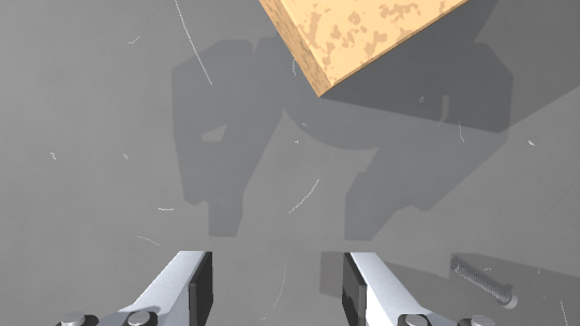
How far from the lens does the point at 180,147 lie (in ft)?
0.473

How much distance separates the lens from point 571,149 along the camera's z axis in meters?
0.146

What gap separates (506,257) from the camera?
0.152m

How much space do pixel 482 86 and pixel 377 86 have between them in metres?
0.045

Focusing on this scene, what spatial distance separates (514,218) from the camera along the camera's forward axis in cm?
15.0

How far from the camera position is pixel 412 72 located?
0.141 m

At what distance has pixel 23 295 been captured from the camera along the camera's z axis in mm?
153

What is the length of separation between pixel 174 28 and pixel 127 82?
0.032 metres

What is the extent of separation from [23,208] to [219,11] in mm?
131

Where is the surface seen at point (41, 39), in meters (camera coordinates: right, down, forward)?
(-0.111, -0.055, 0.137)

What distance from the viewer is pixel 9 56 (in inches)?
5.43

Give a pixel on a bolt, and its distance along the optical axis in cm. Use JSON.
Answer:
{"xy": [486, 285], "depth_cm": 14.7}

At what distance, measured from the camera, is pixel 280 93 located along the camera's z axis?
0.464 ft

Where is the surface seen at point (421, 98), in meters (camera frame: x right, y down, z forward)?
(0.058, -0.029, 0.142)

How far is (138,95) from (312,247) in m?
0.106
